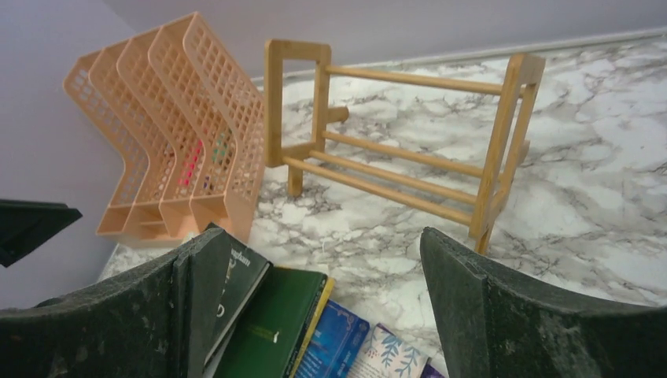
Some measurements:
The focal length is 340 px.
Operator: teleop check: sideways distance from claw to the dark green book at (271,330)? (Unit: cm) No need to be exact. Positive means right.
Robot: -8
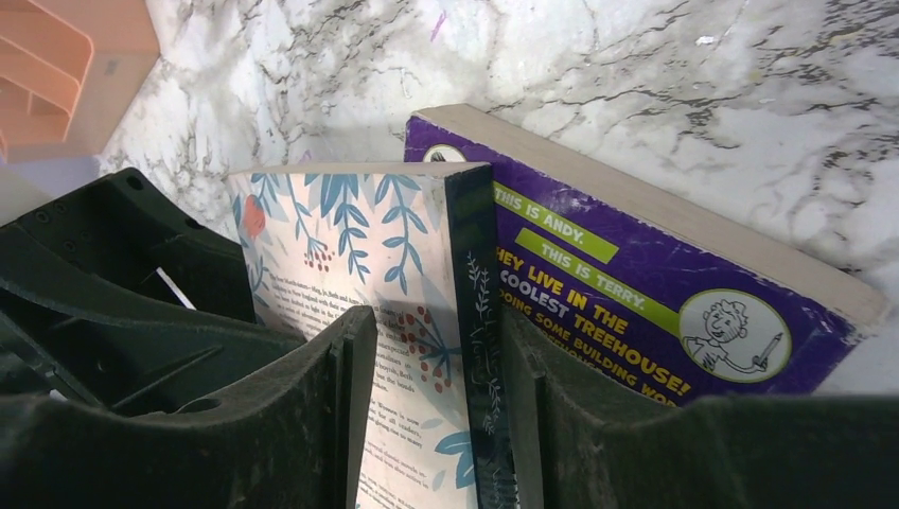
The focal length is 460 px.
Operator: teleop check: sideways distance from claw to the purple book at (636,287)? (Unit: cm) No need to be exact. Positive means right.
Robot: +5
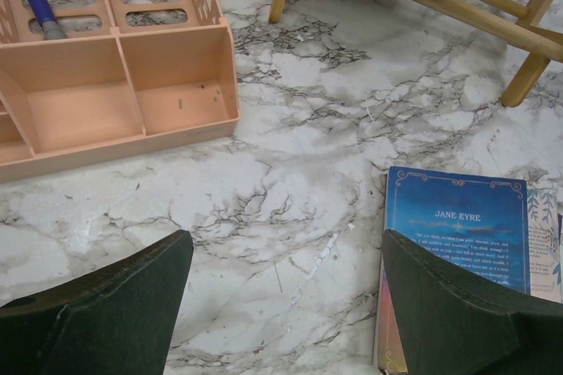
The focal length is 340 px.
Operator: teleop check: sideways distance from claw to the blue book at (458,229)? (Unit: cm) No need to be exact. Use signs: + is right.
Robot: +17
